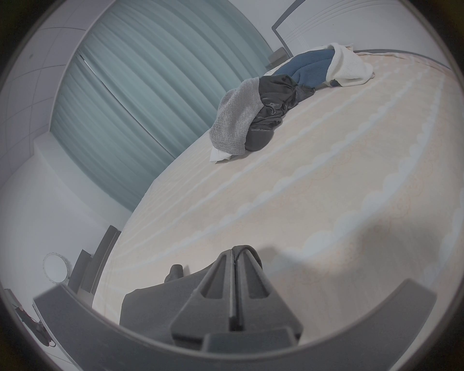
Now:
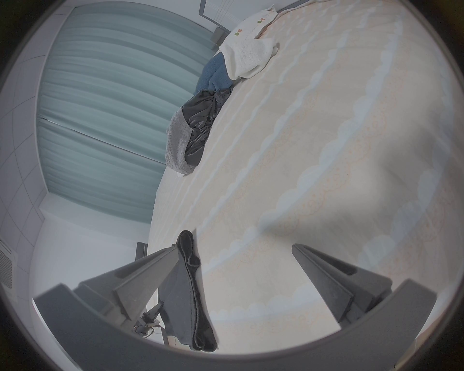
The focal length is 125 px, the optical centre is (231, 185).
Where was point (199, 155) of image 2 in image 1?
[266, 138]
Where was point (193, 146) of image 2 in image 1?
[261, 123]
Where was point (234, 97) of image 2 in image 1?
[324, 95]
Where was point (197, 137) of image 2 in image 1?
[269, 117]
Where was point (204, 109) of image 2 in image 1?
[282, 93]
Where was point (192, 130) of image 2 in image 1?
[263, 106]
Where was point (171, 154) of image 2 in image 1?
[228, 118]
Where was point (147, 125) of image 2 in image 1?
[174, 110]
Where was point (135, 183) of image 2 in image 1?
[135, 164]
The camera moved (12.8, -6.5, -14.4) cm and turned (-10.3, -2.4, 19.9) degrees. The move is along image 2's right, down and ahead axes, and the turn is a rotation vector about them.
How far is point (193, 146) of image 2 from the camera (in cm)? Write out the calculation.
Same point in image 1: (261, 123)
Lens distortion: too large to triangulate
Estimated depth ≈ 34.9 cm
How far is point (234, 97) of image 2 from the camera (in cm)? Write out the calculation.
Same point in image 1: (324, 95)
Lens distortion: too large to triangulate
Estimated depth ≈ 30.1 cm
